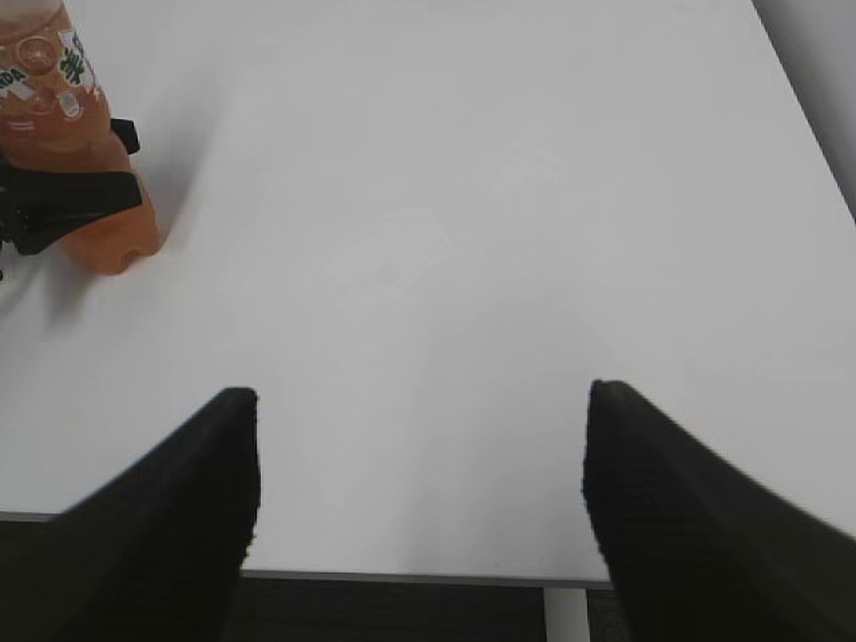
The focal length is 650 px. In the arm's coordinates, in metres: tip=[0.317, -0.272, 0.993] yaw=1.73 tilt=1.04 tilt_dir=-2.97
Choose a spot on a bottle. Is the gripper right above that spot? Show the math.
Bottle: pixel (67, 149)
Where the gripper would land: (430, 633)
Error right in the picture ≈ -0.191 m
Error up in the picture ≈ 0.225 m
Picture right, in the arm's axes = (cos(yaw), sin(yaw)) = (cos(1.73), sin(1.73)) = (-0.159, 0.987)
Picture up, in the arm's axes = (-sin(yaw), cos(yaw)) = (-0.987, -0.159)
Move = error right × picture right + error up × picture up = -0.191 × (-0.159, 0.987) + 0.225 × (-0.987, -0.159) = (-0.192, -0.224) m
Target = tip + move = (0.317, -0.272) + (-0.192, -0.224) = (0.125, -0.496) m
Distance to move = √((-0.192)² + (-0.224)²) = 0.295 m
Lined up (within 0.02 m)? 0.295 ≥ 0.02, so no
